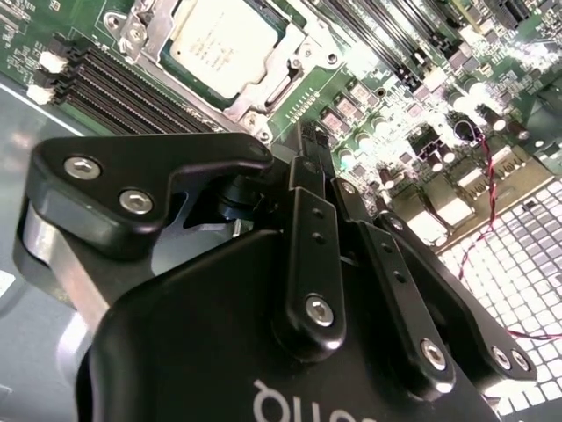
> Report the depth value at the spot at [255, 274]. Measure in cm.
Approximately 7.9 cm
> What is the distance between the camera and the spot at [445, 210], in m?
Approximately 0.200 m
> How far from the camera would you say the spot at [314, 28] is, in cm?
Approximately 17.0 cm
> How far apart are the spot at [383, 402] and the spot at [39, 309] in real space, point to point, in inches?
Approximately 5.1 in
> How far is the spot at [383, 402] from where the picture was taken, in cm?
Approximately 6.7 cm
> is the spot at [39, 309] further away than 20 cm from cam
No
